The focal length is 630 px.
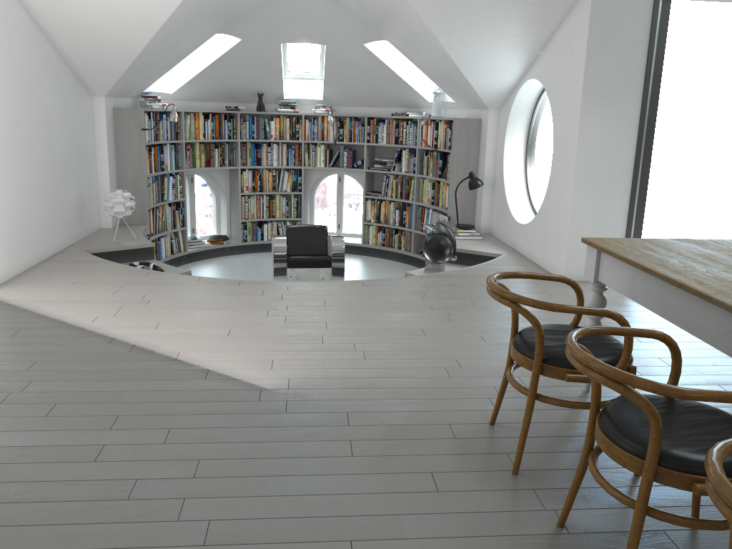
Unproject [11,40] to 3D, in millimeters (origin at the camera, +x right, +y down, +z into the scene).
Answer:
(-2829, -1718, 5061)

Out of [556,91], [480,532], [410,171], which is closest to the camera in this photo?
[480,532]

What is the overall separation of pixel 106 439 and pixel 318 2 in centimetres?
611

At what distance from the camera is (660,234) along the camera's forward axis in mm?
7986

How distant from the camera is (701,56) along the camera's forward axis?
1858cm

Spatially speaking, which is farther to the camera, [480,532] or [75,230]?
[75,230]

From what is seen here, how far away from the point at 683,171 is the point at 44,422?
351 inches

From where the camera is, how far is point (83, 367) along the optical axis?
3395 mm

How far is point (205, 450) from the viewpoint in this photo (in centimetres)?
261

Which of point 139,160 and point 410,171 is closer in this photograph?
point 139,160

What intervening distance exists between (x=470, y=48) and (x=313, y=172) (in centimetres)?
416

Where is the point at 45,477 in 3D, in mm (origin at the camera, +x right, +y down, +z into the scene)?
(-1208, 835, 2387)

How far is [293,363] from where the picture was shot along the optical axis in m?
3.54

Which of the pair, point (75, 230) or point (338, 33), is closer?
point (75, 230)

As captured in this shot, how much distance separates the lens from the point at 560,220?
562 centimetres

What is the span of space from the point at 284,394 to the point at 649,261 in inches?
70.7

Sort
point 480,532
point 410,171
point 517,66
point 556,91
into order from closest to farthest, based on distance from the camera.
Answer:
point 480,532, point 556,91, point 517,66, point 410,171

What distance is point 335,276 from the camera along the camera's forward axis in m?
7.36

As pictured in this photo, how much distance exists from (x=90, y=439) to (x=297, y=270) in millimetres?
4657

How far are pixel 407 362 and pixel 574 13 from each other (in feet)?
11.6

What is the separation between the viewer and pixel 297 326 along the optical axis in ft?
13.6

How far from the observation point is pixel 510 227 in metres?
6.99

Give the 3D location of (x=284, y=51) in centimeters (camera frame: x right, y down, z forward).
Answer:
(-112, -281, 873)
